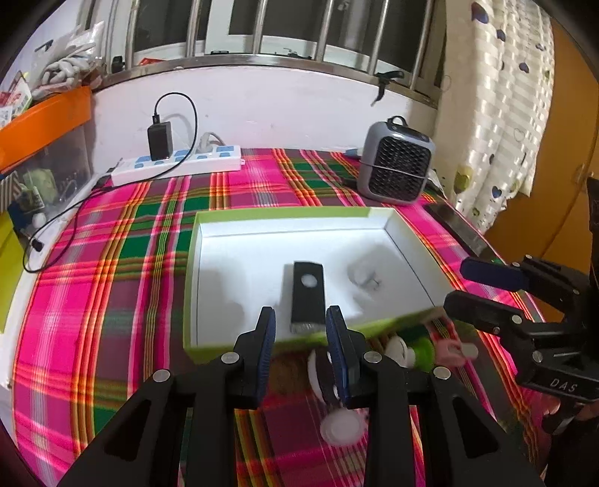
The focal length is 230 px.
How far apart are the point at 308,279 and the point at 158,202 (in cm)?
25.8

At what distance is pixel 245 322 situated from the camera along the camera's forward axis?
18.2 cm

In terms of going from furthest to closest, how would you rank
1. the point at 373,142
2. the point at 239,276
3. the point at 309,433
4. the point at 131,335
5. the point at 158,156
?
1. the point at 158,156
2. the point at 373,142
3. the point at 239,276
4. the point at 131,335
5. the point at 309,433

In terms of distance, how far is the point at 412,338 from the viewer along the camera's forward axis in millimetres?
190

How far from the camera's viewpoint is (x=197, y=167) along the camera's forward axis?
13.93 inches

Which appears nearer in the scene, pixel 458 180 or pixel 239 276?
pixel 239 276

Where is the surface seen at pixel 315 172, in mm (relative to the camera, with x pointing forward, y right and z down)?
(420, 31, -156)

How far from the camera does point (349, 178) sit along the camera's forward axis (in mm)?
413

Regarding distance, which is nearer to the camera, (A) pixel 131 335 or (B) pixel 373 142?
(A) pixel 131 335

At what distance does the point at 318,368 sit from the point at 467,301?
3.96 inches

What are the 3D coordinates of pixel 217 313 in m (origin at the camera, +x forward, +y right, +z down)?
(0.183, -0.070, 0.050)

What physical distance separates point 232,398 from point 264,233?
0.693 ft

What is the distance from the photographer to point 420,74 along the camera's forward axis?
485mm

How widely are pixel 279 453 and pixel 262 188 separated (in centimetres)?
33.4

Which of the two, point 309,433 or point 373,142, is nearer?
point 309,433

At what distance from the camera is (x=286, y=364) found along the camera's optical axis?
6.23 inches

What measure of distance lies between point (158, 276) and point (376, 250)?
0.246 meters

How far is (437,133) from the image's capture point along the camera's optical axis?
45.5 centimetres

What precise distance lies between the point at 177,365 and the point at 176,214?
0.201 m

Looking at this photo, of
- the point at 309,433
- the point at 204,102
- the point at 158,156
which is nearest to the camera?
the point at 309,433

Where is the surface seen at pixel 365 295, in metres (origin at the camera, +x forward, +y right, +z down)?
(0.221, 0.066, 0.040)

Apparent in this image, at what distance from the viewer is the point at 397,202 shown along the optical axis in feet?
1.172

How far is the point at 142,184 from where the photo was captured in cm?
32.2
